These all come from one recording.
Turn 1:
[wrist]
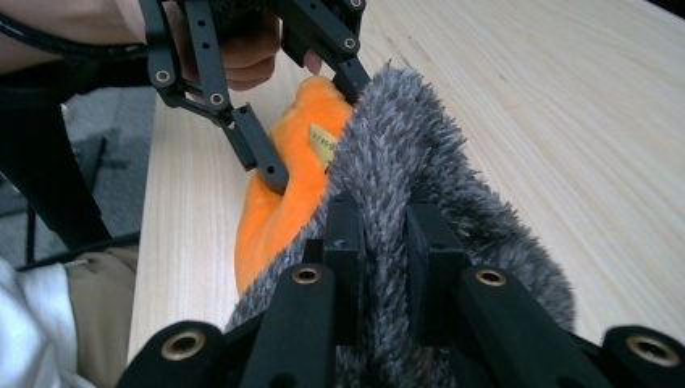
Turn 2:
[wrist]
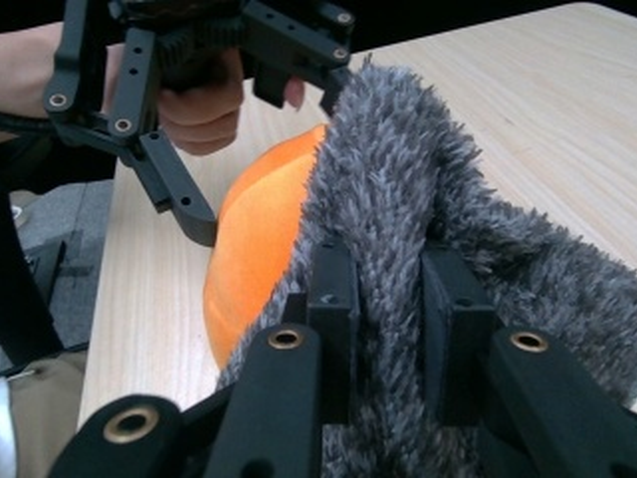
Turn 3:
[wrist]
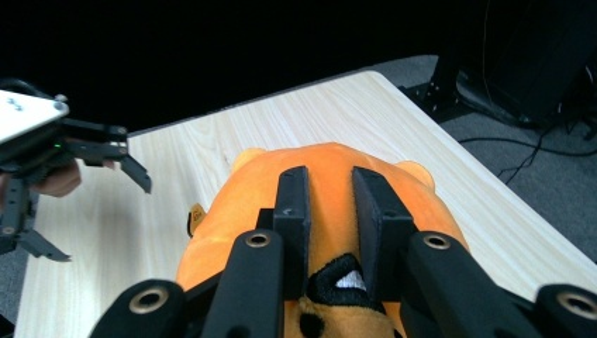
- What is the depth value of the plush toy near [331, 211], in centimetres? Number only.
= 9.2
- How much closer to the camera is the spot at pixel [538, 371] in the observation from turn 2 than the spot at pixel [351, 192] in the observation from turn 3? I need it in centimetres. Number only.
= 3.9
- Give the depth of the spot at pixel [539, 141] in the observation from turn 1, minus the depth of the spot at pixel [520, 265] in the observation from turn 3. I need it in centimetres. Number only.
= -4.9
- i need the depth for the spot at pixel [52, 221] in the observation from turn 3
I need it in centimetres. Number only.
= 40.5
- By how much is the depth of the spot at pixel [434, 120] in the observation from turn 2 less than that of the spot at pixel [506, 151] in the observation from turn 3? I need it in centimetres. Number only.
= 130.2
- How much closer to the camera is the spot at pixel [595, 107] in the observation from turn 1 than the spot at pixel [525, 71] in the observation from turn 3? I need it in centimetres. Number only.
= 102.9
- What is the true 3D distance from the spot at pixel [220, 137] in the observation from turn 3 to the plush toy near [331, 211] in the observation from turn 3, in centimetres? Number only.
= 43.7
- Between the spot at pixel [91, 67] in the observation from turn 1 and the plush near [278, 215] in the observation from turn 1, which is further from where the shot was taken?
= spot at pixel [91, 67] in the observation from turn 1
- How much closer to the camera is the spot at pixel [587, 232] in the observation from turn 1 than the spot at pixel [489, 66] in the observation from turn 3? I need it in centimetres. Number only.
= 121.7
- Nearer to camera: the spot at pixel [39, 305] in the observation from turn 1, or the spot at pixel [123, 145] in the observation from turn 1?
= spot at pixel [39, 305] in the observation from turn 1
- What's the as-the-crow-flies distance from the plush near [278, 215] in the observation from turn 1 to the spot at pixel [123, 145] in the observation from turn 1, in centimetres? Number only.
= 146.0
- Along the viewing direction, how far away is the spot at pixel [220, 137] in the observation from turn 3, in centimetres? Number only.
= 50.2
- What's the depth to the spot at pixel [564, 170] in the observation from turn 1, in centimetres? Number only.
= 27.3
